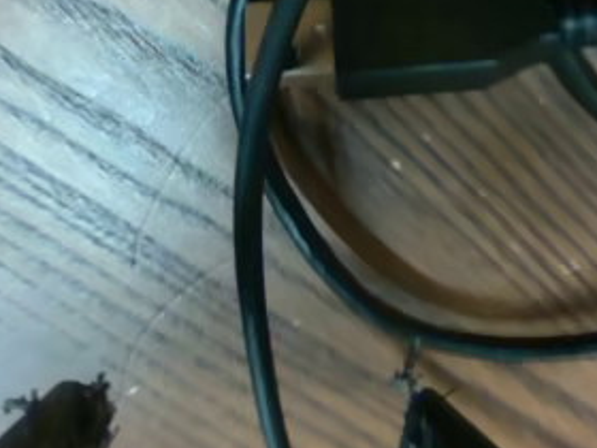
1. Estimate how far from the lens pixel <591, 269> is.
12.5 centimetres
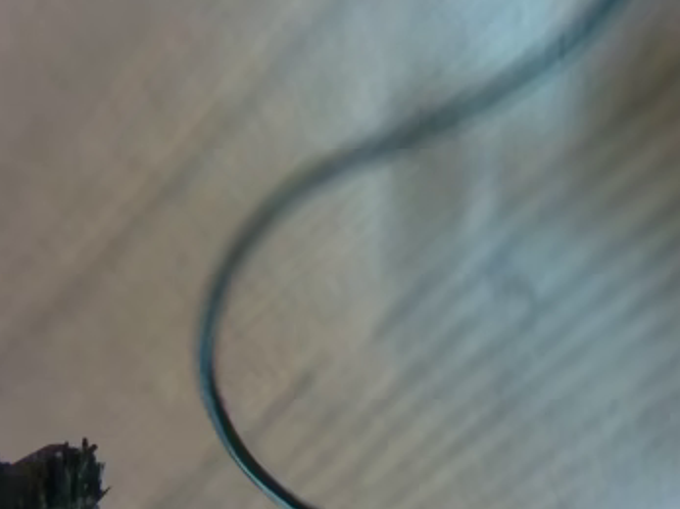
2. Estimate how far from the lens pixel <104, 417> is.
28.7 centimetres
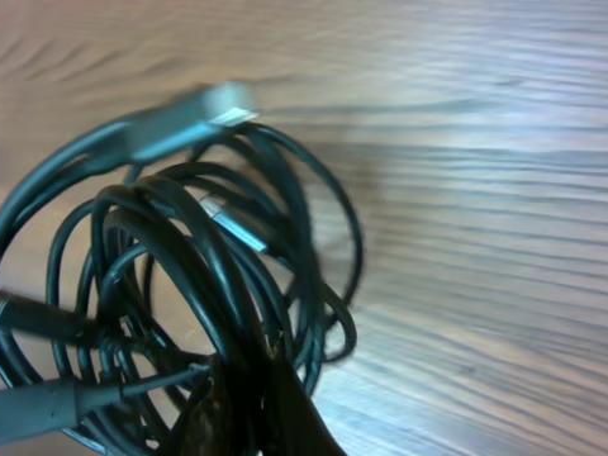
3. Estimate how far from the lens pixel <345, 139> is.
24.0 centimetres
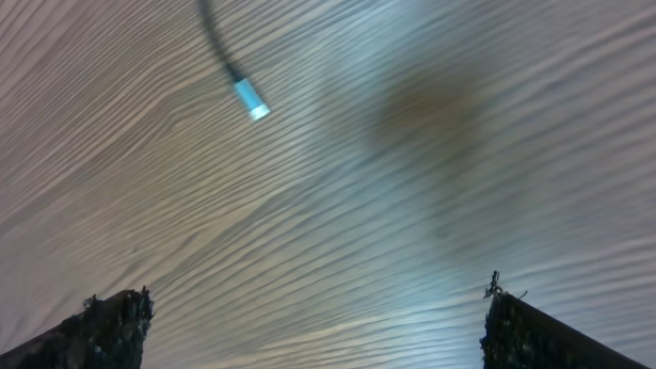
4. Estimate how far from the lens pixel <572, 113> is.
20.1 centimetres
